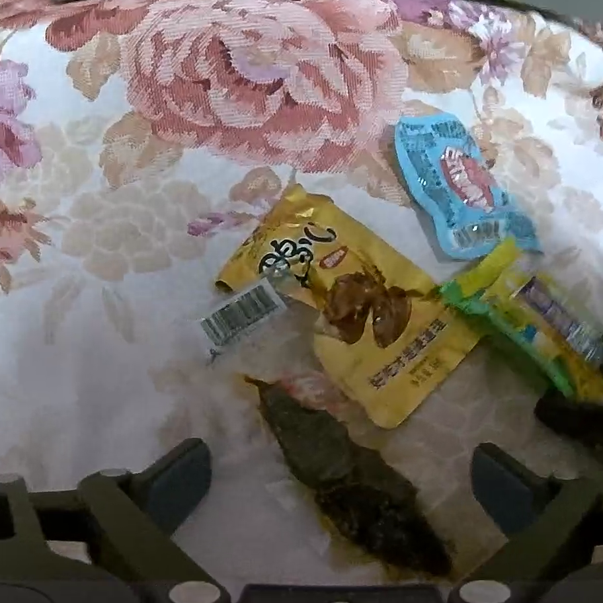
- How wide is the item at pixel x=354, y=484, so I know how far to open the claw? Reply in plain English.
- About 2.5 centimetres.
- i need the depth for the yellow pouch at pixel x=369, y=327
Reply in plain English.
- It's roughly 18.5 centimetres from the lens.
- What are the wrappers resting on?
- The wrappers are resting on a fabric with a flower pattern.
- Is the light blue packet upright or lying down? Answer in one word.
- Lying
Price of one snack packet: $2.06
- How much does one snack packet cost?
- One snack packet costs $2.06.
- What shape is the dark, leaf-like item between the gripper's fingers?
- Long and narrow, with a pointed end
